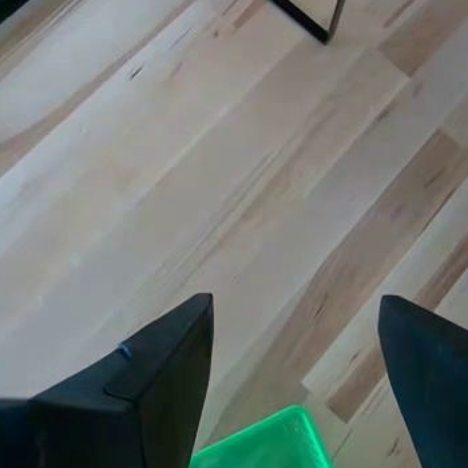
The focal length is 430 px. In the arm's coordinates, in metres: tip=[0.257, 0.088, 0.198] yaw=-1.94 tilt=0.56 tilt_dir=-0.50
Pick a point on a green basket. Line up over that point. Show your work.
Green basket: at (276, 449)
Going straight down, the gripper lands at: (257, 327)
Gap right in the image: about 0.013 m
Gap up in the image: about -0.085 m
Image right, in the arm's axes = (cos(yaw), sin(yaw)) = (cos(-1.94), sin(-1.94)) = (-0.361, -0.933)
Image up, in the arm's axes = (-sin(yaw), cos(yaw)) = (0.933, -0.361)
Move = gap right * image right + gap up * image up = 0.013 * (-0.361, -0.933) + (-0.085) * (0.933, -0.361) = (-0.084, 0.019) m
Goal = tip + move = (0.257, 0.088) + (-0.084, 0.019) = (0.173, 0.107) m
Length of the move = sqrt((-0.084)^2 + 0.019^2) = 0.086 m
Lined up already (within 0.02 m)? 0.086 >= 0.02, so no
